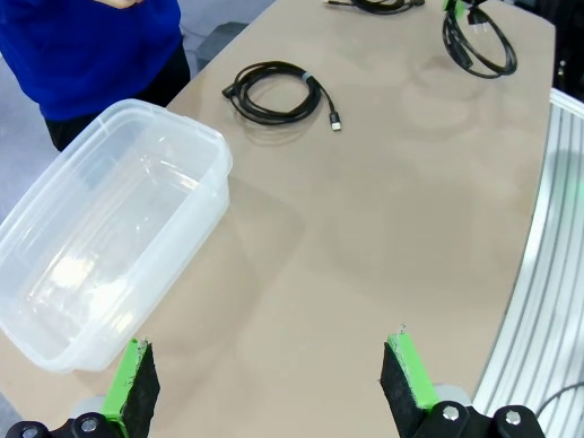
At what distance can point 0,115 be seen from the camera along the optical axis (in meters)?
2.117

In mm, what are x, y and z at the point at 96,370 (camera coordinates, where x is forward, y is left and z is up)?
(427, 232, -180)

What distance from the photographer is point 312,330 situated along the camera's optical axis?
1.512 ft

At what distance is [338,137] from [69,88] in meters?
0.481

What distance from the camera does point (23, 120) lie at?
6.742 ft

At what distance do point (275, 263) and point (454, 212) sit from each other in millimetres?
251

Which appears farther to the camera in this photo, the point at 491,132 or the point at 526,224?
the point at 491,132

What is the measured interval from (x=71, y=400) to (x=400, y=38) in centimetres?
80.9

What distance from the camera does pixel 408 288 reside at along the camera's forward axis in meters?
0.479

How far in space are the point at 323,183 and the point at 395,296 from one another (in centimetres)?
18.4

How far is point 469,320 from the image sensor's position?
17.81 inches

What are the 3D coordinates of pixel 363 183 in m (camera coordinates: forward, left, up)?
(0.558, -0.098, 0.049)

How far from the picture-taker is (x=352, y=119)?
2.028ft

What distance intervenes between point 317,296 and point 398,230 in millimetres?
136

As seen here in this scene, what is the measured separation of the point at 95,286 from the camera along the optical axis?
0.492 m

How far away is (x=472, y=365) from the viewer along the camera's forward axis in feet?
1.395

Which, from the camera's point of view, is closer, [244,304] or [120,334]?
[120,334]

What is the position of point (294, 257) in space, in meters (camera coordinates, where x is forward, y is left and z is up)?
(0.509, -0.003, -0.048)

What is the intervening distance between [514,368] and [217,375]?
45.5 centimetres

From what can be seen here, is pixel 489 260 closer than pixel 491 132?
Yes

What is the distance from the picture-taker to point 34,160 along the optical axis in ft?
6.129

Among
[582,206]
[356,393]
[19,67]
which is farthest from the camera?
[582,206]

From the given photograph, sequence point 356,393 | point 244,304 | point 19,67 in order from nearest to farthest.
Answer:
point 356,393
point 244,304
point 19,67
